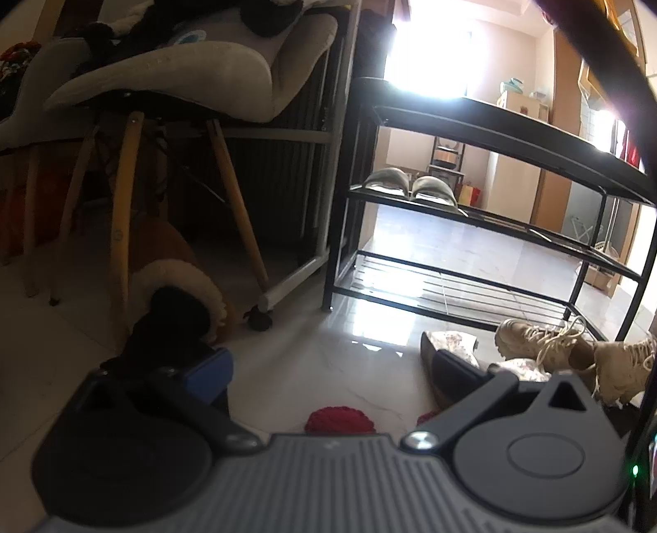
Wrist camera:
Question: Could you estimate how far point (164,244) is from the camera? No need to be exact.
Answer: 44 centimetres

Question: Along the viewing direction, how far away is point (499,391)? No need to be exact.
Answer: 7 centimetres

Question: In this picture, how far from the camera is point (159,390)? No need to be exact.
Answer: 7 centimetres

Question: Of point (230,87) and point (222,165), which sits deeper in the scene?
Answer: point (222,165)

